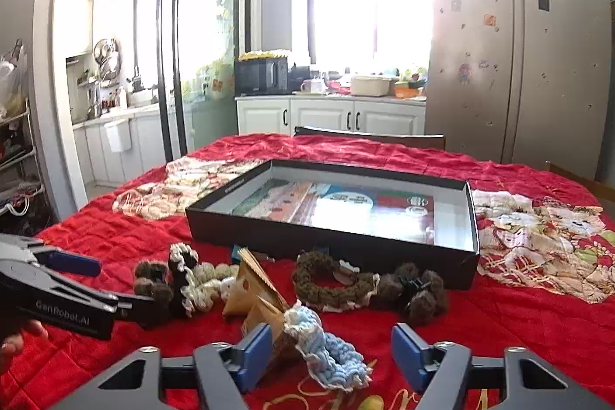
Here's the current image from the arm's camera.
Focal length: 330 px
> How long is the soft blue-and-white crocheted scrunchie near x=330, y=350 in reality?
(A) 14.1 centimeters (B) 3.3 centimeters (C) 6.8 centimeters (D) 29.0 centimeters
C
